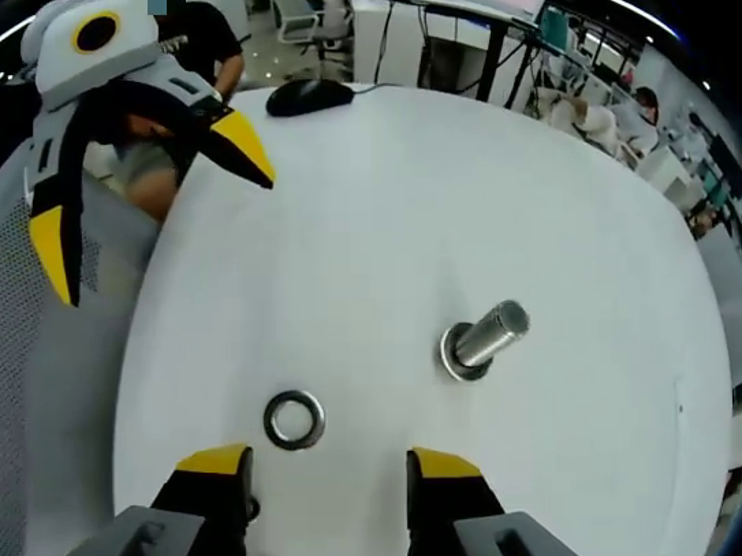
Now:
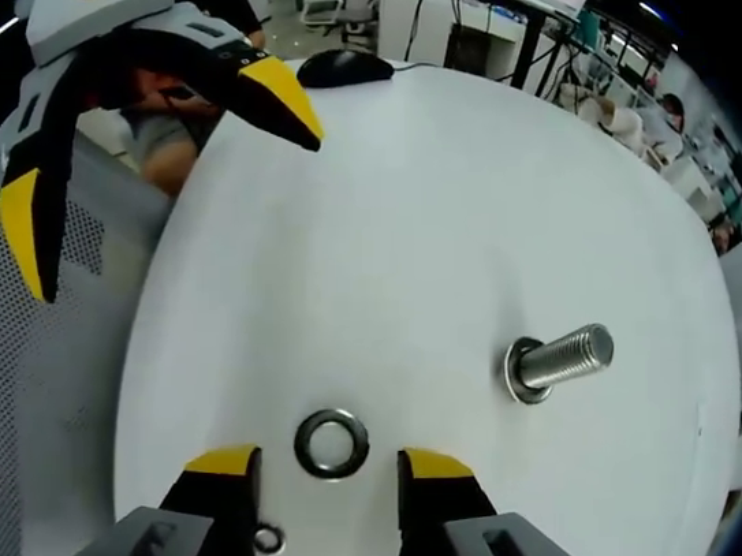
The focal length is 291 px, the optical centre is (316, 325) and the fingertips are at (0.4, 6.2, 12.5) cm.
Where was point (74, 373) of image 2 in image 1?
[77, 380]
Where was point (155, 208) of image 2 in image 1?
[145, 233]
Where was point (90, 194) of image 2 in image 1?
[90, 222]
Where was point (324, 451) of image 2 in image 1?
[287, 425]
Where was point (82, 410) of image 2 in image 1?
[84, 413]
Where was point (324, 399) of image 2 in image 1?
[288, 385]
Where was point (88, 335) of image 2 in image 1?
[89, 346]
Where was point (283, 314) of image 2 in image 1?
[254, 320]
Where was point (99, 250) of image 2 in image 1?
[95, 270]
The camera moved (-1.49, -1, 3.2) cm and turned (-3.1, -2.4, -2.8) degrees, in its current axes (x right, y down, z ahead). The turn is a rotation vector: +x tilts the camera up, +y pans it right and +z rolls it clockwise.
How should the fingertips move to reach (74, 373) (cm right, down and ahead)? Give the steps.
In image 1: (77, 380)
Lens distortion: too large to triangulate
Depth by eye ≈ 13.5 cm
Right of the camera ≈ -15.3 cm
Down from the camera ≈ 3.0 cm
Offset = (right, down, depth) - fingertips = (-15.3, 3.0, 13.5) - (0.4, 6.2, 12.5) = (-15.7, -3.2, 1.0) cm
Would the fingertips close on that exact spot? no
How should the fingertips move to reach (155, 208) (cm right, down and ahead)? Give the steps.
In image 1: (145, 233)
Lens distortion: too large to triangulate
Depth by eye ≈ 18.5 cm
Right of the camera ≈ -12.3 cm
Down from the camera ≈ -9.0 cm
Offset = (right, down, depth) - fingertips = (-12.3, -9.0, 18.5) - (0.4, 6.2, 12.5) = (-12.7, -15.2, 6.0) cm
Would the fingertips close on that exact spot? no
